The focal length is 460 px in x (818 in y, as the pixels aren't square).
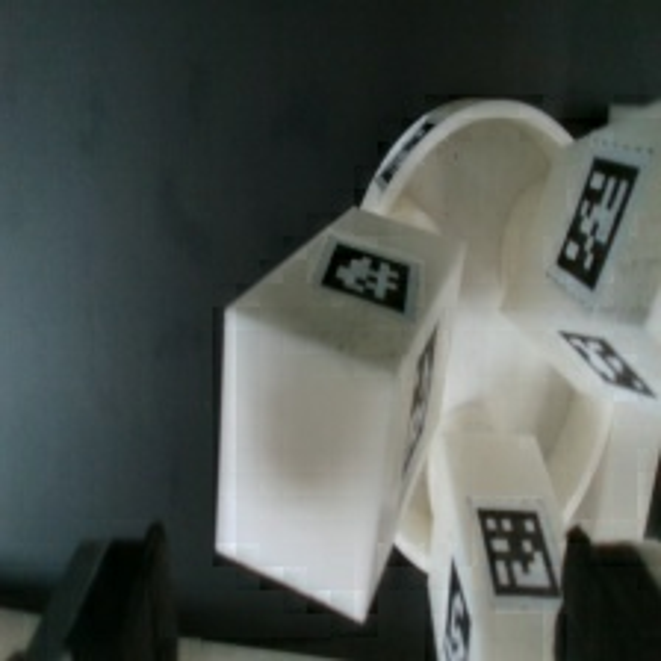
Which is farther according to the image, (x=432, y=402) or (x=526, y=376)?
(x=526, y=376)

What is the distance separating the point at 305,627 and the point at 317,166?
0.386 feet

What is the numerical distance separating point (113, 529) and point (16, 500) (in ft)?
0.13

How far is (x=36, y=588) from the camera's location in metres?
0.20

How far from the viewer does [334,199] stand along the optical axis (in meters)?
0.19

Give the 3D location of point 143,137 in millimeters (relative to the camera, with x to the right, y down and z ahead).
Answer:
(-73, -40, 178)

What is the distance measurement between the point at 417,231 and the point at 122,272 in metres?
0.12

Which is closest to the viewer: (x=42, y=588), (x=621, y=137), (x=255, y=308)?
(x=255, y=308)

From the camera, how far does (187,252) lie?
0.19 m

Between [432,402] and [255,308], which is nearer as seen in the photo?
[255,308]

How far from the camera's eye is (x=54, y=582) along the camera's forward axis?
8.03 inches

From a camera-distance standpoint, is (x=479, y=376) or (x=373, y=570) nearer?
(x=373, y=570)

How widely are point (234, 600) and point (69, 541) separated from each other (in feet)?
0.24

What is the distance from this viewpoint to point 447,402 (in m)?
0.19

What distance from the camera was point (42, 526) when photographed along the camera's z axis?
200 millimetres

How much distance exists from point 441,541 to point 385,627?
6.4cm

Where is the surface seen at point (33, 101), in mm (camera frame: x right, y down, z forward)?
(-112, -47, 174)

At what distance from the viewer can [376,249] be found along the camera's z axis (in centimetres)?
12.8

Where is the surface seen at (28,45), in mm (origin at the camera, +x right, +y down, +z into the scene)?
(-113, -58, 171)

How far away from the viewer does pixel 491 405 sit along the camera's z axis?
0.632ft

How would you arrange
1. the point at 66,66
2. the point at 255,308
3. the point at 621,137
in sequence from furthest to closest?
the point at 66,66 > the point at 621,137 > the point at 255,308

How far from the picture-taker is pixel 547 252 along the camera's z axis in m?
0.15

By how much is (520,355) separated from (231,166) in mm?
123
